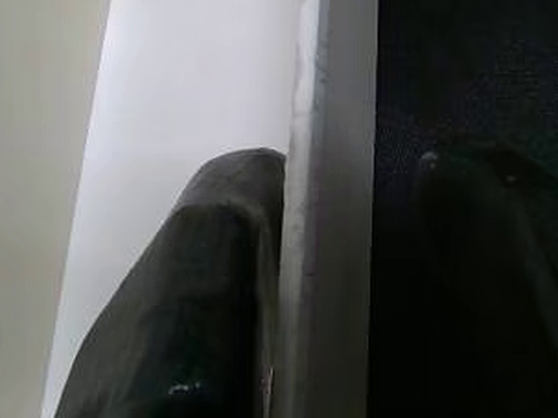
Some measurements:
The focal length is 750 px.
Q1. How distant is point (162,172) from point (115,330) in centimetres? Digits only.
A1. 7.1

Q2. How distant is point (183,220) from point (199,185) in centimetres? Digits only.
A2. 0.9

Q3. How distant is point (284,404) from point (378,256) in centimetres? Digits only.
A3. 4.6

